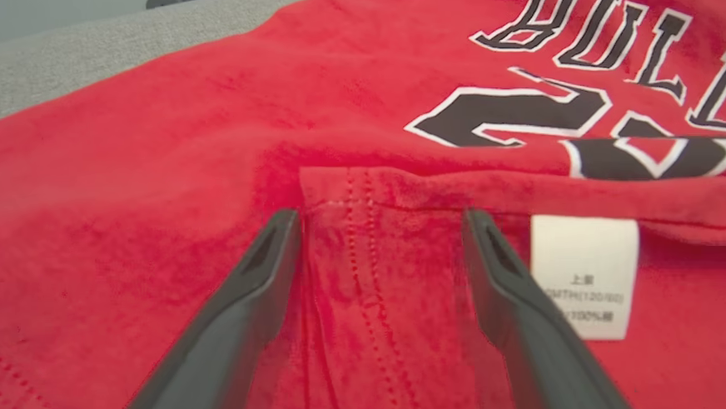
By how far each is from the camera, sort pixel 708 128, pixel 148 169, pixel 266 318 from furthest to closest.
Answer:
pixel 708 128 → pixel 148 169 → pixel 266 318

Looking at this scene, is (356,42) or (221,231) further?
(356,42)

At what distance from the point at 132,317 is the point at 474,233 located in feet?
0.280

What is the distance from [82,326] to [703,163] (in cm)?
17.1

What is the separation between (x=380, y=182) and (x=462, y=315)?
0.041 m

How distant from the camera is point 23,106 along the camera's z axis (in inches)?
5.82

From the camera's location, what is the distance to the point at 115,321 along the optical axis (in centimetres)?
9.9

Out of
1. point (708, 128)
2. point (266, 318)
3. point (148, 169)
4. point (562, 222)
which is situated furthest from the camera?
point (708, 128)

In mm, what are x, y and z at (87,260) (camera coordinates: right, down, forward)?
(-70, 14, 103)

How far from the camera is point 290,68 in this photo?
163 mm

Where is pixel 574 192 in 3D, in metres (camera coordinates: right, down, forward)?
(0.056, -0.003, 0.107)

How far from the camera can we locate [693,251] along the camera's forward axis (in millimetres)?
117

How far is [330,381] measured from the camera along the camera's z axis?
0.095 meters

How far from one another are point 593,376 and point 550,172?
6.5cm

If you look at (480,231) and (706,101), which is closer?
(480,231)

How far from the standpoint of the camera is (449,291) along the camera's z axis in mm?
105

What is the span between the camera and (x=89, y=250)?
4.08 inches

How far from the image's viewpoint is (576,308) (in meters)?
0.101

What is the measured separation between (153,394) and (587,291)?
97 mm

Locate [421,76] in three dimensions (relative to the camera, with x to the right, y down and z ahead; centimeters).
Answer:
(2.3, -5.1, 16.0)

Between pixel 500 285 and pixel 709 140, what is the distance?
92mm

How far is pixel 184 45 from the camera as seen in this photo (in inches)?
7.16

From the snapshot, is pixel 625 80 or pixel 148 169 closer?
pixel 148 169
